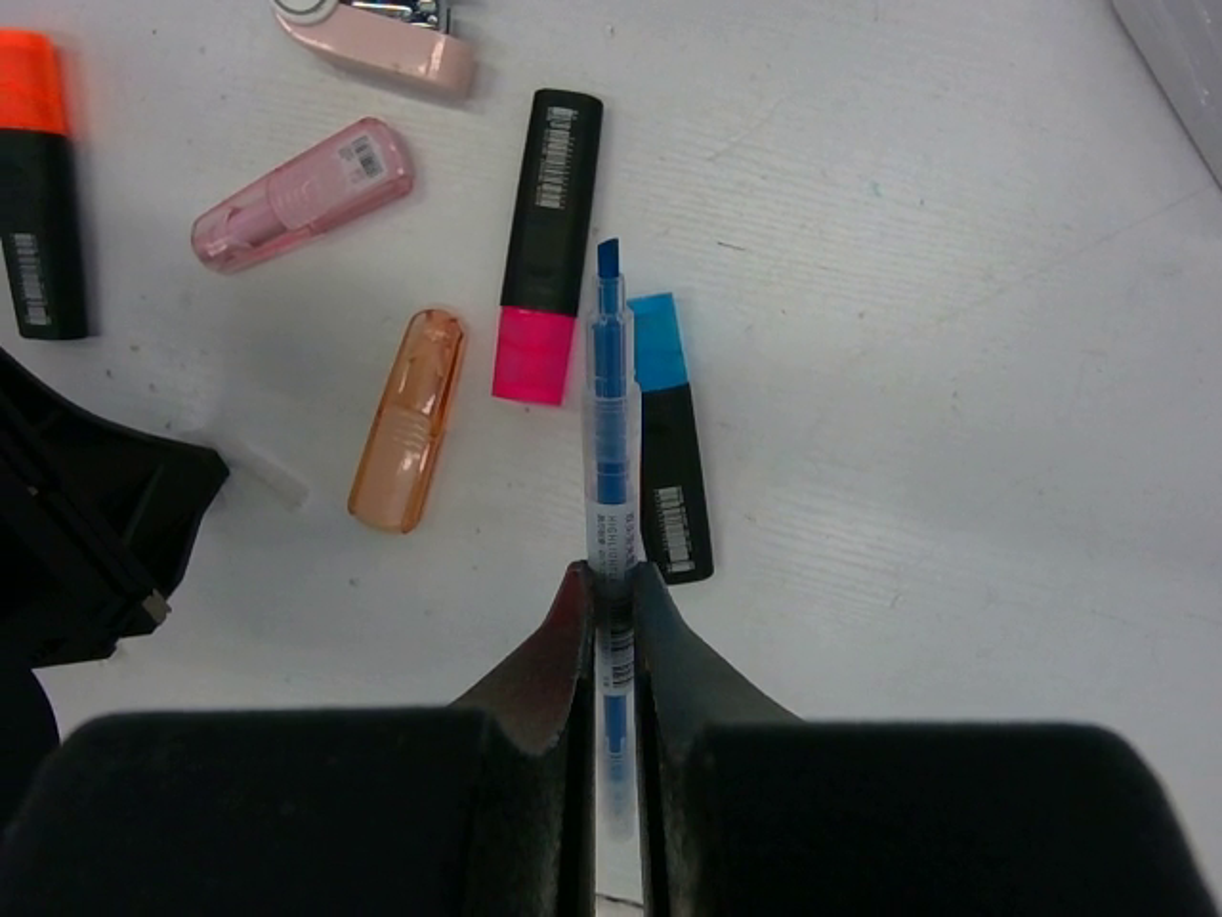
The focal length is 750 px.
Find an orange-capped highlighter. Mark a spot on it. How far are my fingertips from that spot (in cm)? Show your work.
Where the fingertips would meet: at (618, 560), depth ≈ 14.9 cm
Orange-capped highlighter: at (396, 469), depth ≈ 27.7 cm
Ahead = object depth − fingertip depth = 27.7 − 14.9 = 12.8 cm
Right of the fingertips ≈ -8.3 cm
Down from the fingertips ≈ -1.8 cm
Distance = √(ahead² + right² + down²) = √(12.8² + (-8.3)² + (-1.8)²) = 15.4 cm
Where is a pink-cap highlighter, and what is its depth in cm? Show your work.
Pixel: (358, 170)
Edges: (284, 165), (316, 234)
Apparent size = √((316 − 284)² + (234 − 165)²) = 76 px
Actual size ≈ 2.5 cm
Distance from the camera = focal length × actual size / apparent size = 750 × 2.5 / 76 = 24.7 cm
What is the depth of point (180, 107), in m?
0.268
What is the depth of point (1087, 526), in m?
0.275
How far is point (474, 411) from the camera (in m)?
0.283
